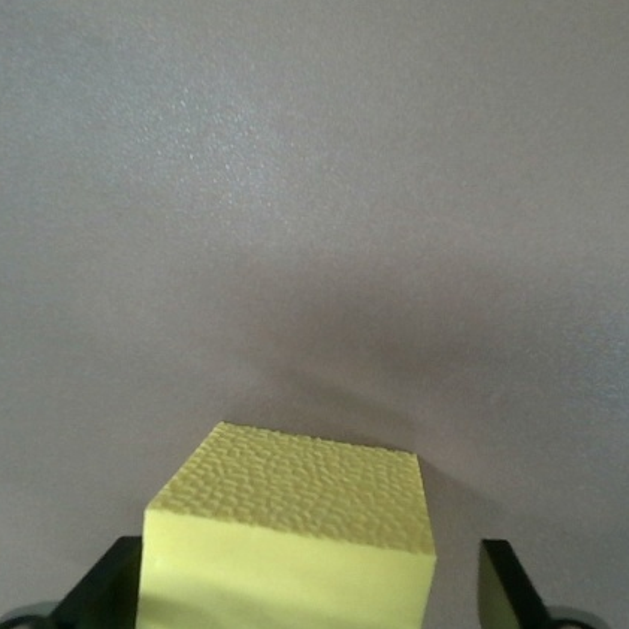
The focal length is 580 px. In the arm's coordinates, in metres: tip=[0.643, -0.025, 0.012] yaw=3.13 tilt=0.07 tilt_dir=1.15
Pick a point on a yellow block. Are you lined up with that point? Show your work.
Yellow block: at (292, 566)
Going straight down, the gripper lands at: (313, 573)
Offset right in the picture ≈ 0.000 m
Offset up in the picture ≈ 0.025 m
Picture right, in the arm's axes = (cos(yaw), sin(yaw)) = (cos(3.13), sin(3.13)) = (-1.000, 0.012)
Picture up, in the arm's axes = (-sin(yaw), cos(yaw)) = (-0.012, -1.000)
Move = offset right × picture right + offset up × picture up = 0.000 × (-1.000, 0.012) + 0.025 × (-0.012, -1.000) = (0.000, -0.025) m
Target = tip + move = (0.643, -0.025) + (0.000, -0.025) = (0.643, -0.050) m
Length of the move = √(0.000² + (-0.025)²) = 0.025 m
Lined up (within 0.02 m)? 0.025 ≥ 0.02, so no
